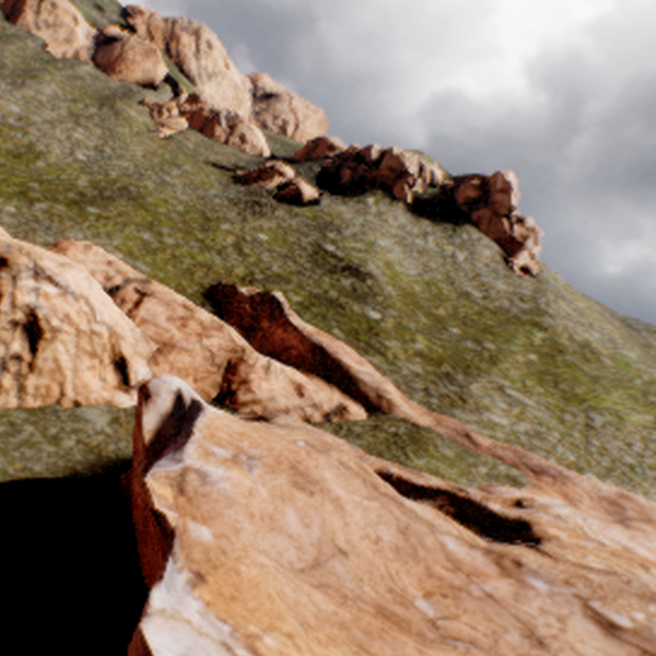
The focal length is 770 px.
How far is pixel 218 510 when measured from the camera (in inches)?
748

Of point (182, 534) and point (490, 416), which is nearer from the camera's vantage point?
point (182, 534)

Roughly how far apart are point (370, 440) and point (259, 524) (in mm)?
19061

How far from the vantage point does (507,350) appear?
58310 mm

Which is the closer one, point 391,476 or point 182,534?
point 182,534

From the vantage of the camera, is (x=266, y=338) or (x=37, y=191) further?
(x=37, y=191)

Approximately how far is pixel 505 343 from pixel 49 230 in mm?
34323

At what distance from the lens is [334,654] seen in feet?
48.0

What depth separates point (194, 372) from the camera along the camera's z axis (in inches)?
1513

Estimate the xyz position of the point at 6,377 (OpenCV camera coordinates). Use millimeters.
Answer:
(-13907, 2139, 31651)

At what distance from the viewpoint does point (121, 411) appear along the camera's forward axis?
3455 centimetres

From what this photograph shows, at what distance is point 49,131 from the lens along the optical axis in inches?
2875

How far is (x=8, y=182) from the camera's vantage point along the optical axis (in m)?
59.3

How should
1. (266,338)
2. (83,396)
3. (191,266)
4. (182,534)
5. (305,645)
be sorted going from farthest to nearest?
(191,266) → (266,338) → (83,396) → (182,534) → (305,645)

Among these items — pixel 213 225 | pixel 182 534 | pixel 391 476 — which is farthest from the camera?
pixel 213 225

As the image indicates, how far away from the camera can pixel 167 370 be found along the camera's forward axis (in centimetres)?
3781

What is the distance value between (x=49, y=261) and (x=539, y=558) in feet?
80.9

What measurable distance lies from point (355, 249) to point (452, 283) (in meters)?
8.90

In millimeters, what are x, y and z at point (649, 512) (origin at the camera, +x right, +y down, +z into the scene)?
(15074, 8824, 39512)

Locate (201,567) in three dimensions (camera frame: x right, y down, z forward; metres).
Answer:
(-2.53, 4.70, 14.92)

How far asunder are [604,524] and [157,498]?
24.2 m

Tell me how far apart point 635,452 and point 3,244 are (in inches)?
1486

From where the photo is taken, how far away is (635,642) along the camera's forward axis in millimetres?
19559
